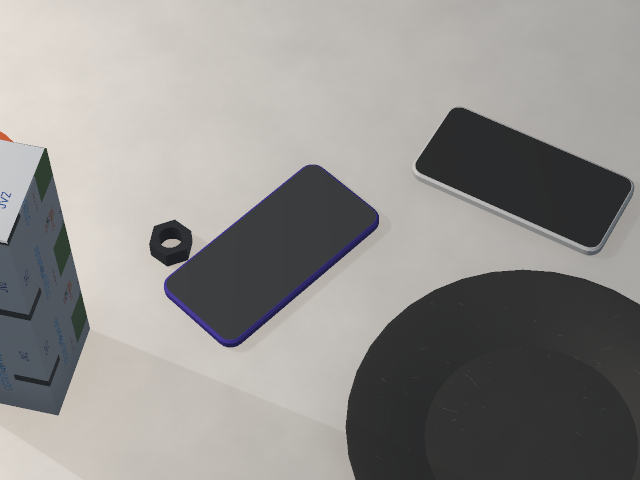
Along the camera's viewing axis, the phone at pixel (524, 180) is 119 cm out.
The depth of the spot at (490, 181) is 119 cm.
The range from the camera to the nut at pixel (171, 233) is 118 cm.
